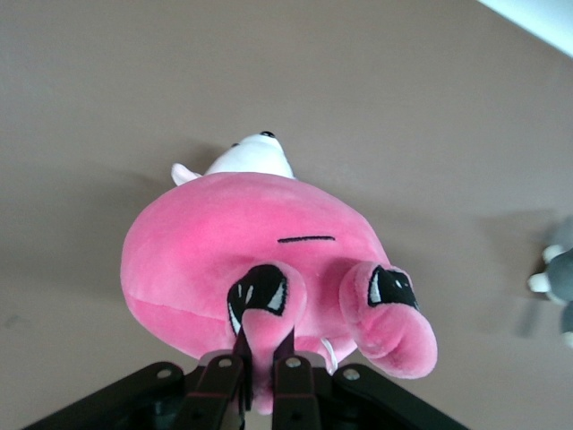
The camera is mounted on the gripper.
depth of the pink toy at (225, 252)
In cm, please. 17.4 cm
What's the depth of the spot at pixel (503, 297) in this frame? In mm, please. 712 mm
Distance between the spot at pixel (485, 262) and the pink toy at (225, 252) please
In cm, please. 66.6 cm
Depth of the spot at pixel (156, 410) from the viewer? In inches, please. 4.1 in
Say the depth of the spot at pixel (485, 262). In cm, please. 68.5 cm
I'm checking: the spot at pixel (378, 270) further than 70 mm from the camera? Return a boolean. true
